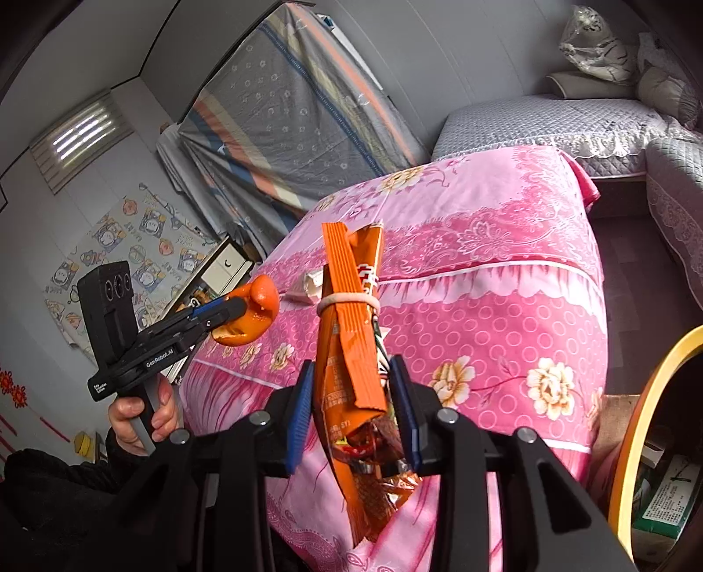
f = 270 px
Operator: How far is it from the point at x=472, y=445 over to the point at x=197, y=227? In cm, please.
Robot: 295.0 centimetres or so.
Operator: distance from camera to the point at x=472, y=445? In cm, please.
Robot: The camera is 6.3 centimetres from the point at x=472, y=445.
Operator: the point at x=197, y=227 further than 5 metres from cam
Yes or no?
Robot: No.
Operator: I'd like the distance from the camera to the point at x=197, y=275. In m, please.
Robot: Somewhere near 2.293 metres.
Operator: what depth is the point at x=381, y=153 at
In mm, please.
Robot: Roughly 1391 millimetres.
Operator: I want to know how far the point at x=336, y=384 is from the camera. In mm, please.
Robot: Depth: 104 millimetres.
